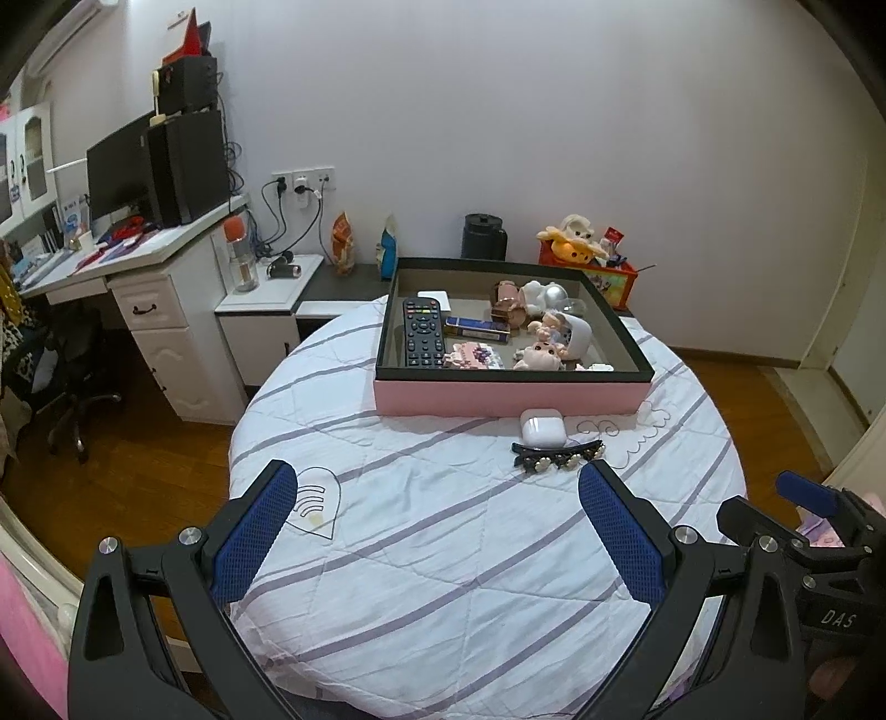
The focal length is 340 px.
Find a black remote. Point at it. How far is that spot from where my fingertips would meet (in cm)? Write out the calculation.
Where the fingertips would meet: pixel (434, 453), depth ≈ 13.1 cm
Black remote: pixel (424, 333), depth ≈ 37.2 cm
Forward = object depth - fingertip depth = 37.2 - 13.1 = 24.1 cm
Right of the fingertips ≈ -1.1 cm
Down from the fingertips ≈ -6.9 cm
Total distance = √(forward² + right² + down²) = √(24.1² + (-1.1)² + (-6.9)²) = 25.1 cm
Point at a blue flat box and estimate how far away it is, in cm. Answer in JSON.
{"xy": [477, 328], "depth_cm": 40.4}
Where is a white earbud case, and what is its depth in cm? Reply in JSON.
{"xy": [541, 428], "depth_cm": 29.6}
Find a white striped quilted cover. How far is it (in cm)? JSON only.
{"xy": [443, 532], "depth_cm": 23.5}
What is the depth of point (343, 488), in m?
0.26
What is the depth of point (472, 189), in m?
1.09
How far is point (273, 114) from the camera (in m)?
0.87
